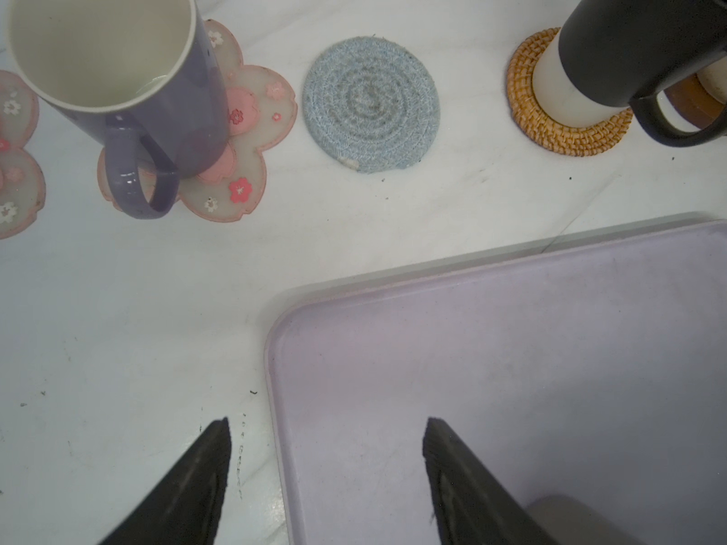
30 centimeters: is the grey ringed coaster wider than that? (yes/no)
No.
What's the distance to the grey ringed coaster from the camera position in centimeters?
23.7 centimeters.
